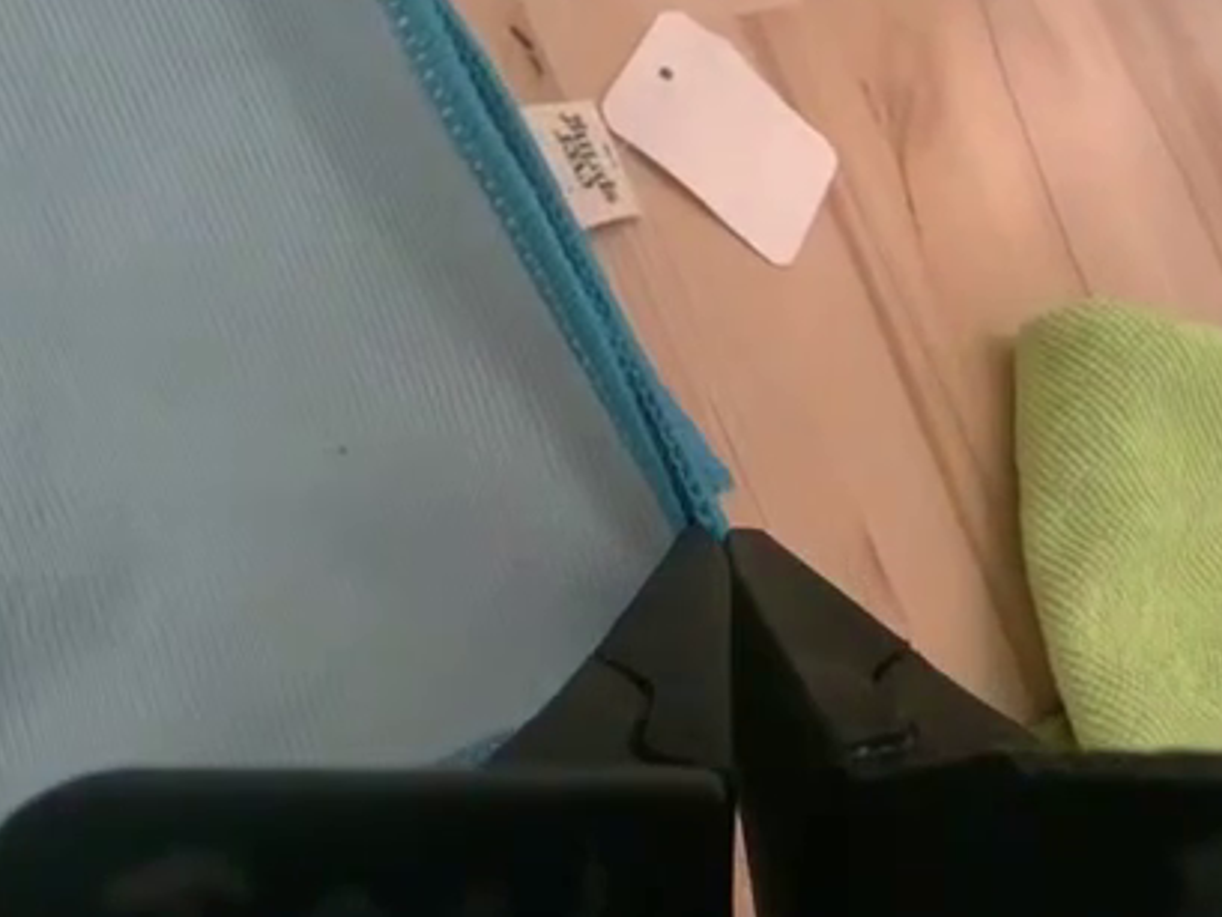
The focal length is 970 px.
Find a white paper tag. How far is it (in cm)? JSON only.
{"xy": [691, 109], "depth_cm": 19.2}
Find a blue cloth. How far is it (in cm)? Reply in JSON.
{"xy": [180, 458], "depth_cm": 13.5}
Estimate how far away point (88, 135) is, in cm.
13.9
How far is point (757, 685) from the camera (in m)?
0.082
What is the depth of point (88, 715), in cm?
12.4
